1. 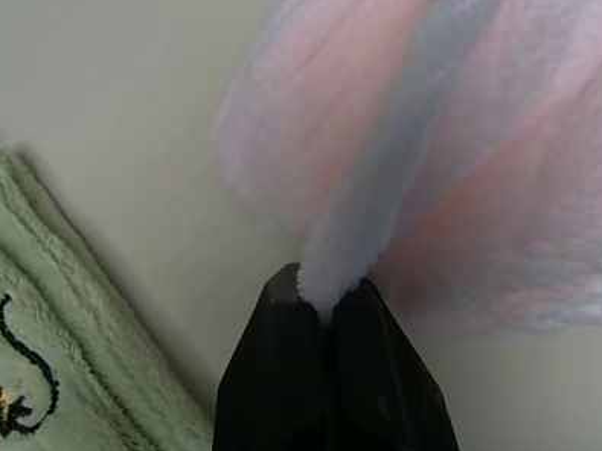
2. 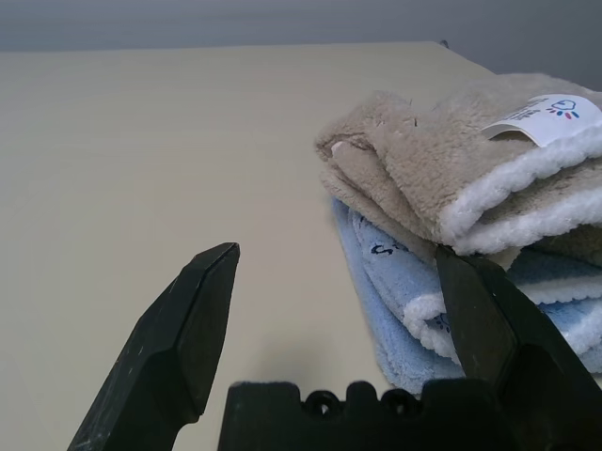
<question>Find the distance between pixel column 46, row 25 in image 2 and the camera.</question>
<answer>80.6 centimetres</answer>
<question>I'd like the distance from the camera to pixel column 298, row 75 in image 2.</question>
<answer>64.8 centimetres</answer>
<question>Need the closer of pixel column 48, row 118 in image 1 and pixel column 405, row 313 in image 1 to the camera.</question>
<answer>pixel column 405, row 313 in image 1</answer>
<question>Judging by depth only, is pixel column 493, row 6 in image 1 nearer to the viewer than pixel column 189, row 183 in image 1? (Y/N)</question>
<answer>Y</answer>
